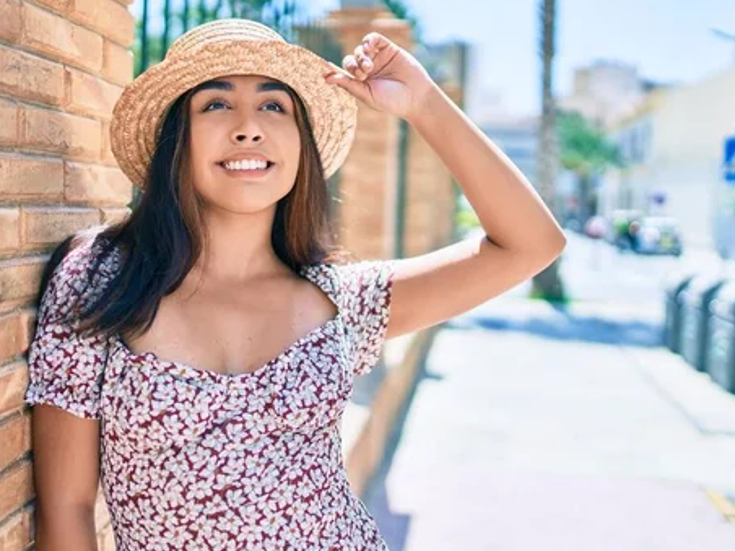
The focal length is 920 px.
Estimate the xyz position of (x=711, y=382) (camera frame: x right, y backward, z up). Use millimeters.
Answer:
(3175, -8602, -992)

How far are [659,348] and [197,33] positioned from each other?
32.3 ft

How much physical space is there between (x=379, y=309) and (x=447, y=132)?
1.35ft

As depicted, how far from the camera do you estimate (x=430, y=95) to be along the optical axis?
1.98 m

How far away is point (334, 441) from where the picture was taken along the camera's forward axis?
1.79 m

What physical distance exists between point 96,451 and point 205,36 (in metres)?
0.82

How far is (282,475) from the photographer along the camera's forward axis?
164cm

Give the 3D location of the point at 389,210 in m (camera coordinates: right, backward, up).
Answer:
(0.17, -7.28, 0.52)

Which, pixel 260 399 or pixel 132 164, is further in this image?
pixel 132 164

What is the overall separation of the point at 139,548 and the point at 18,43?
3.00 feet

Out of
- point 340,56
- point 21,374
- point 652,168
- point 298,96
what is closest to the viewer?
point 21,374

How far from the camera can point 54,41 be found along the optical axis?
169 centimetres

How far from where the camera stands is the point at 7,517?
1566 millimetres

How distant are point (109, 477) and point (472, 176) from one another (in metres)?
0.98

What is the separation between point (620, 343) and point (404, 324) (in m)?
9.61

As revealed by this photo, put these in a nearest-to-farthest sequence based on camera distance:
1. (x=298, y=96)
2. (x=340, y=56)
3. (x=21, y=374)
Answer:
(x=21, y=374) → (x=298, y=96) → (x=340, y=56)

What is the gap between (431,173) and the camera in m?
13.4

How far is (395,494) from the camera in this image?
5.00 meters

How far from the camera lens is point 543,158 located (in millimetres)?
17382

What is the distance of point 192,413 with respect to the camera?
155 centimetres

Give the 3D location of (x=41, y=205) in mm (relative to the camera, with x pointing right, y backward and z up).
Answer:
(-604, -1672, 130)

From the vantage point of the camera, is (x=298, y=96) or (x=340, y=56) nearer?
(x=298, y=96)

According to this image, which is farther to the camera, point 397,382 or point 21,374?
point 397,382
